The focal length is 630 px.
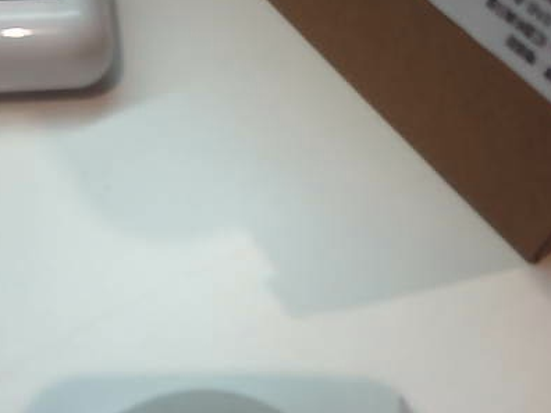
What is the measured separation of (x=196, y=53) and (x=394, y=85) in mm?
55

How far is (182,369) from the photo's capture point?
0.12m

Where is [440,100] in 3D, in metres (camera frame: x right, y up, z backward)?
(0.037, 0.024, -0.145)

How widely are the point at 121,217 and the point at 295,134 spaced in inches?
1.93

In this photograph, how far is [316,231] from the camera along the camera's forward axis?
14.3cm

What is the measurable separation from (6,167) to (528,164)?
114 millimetres

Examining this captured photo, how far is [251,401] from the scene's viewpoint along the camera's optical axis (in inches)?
4.42

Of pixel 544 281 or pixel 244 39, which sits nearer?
pixel 544 281

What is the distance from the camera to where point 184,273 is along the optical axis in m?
0.13

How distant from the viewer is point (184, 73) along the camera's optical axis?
0.17 metres

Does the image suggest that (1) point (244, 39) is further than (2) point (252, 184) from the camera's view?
Yes

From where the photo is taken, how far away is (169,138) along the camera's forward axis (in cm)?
15.4

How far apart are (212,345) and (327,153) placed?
0.191ft

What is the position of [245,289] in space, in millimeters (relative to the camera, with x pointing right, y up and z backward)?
(-6, -18, -132)

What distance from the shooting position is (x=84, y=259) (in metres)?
0.13

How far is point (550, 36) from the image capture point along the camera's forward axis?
0.380 feet

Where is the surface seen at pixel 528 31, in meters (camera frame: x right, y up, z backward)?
(0.046, 0.032, -0.119)

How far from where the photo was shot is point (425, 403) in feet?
0.40

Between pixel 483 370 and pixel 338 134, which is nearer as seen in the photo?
pixel 483 370

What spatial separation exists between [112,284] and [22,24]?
2.45 inches

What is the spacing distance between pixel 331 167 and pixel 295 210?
1.6 cm
